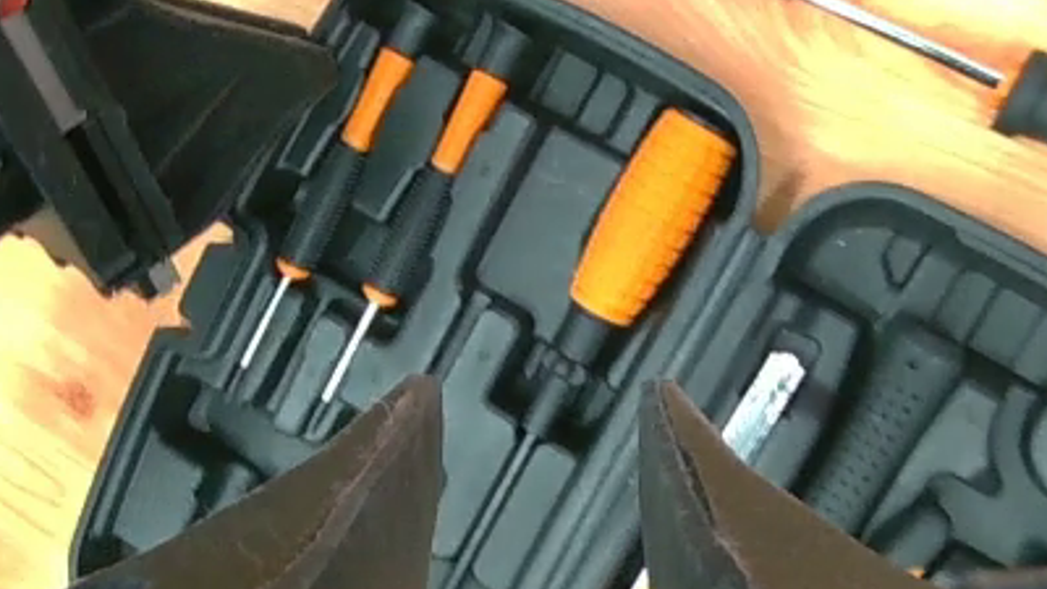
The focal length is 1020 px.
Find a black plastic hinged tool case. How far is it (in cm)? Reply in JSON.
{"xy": [993, 414], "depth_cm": 28.5}
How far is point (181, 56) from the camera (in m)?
0.26
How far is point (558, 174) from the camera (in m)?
0.31
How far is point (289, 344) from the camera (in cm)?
32.4
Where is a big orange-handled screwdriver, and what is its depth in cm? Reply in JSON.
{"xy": [655, 210], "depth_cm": 28.7}
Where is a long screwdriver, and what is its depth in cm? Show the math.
Location: (412, 239)
Opposite edges: (366, 336), (512, 26)
Size in the image = sqrt((512 - 366)^2 + (336 - 26)^2) = 343 px
Real size ≈ 10.5 cm
Depth = focal length * real size / size in the image = 1020 * 10.5 / 343 = 31.2 cm
